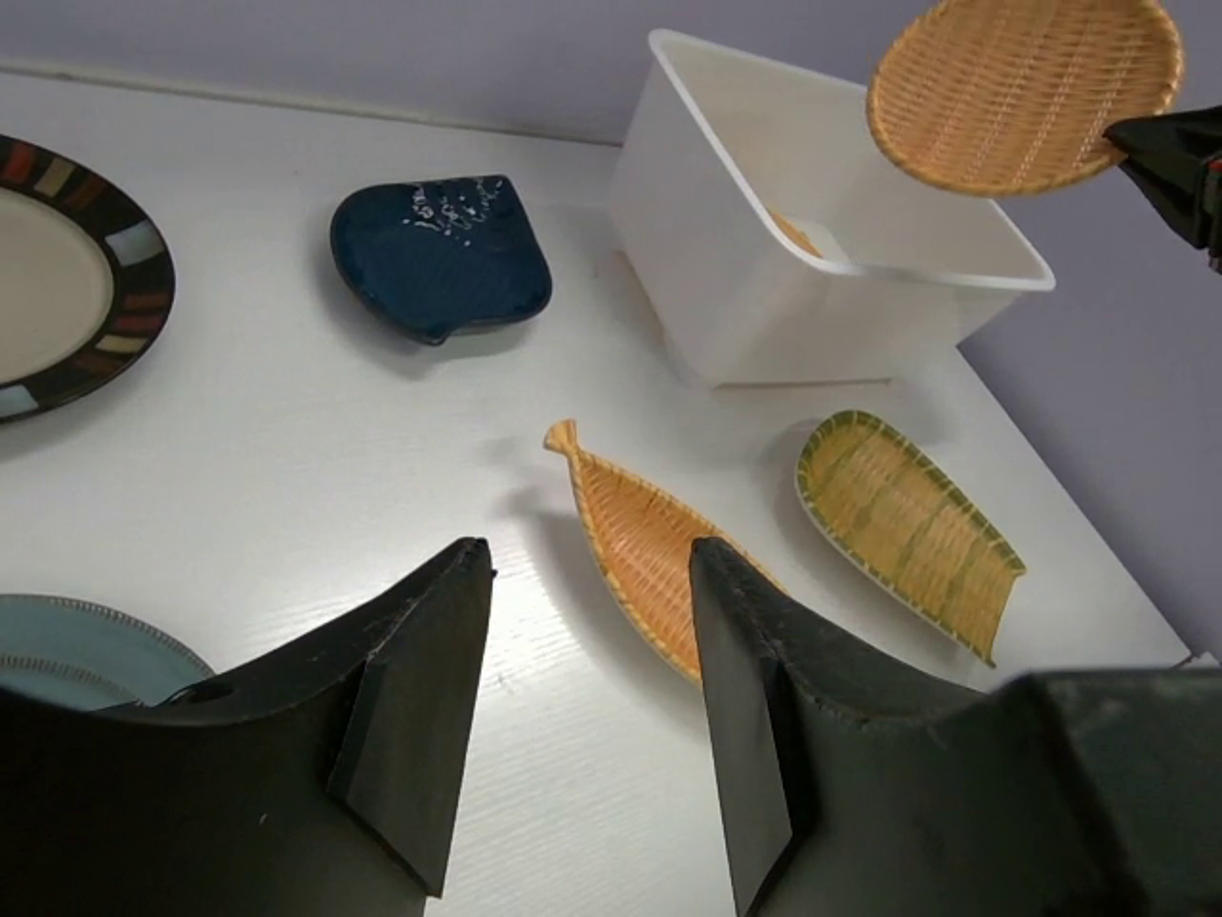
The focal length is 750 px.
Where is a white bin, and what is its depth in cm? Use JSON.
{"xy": [739, 134], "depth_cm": 68.9}
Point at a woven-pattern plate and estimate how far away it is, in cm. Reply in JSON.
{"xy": [875, 495], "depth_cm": 63.0}
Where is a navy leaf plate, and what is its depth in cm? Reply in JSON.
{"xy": [440, 256], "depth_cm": 55.5}
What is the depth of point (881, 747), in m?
0.046
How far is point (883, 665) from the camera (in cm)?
8.2
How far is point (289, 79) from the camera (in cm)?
61.1
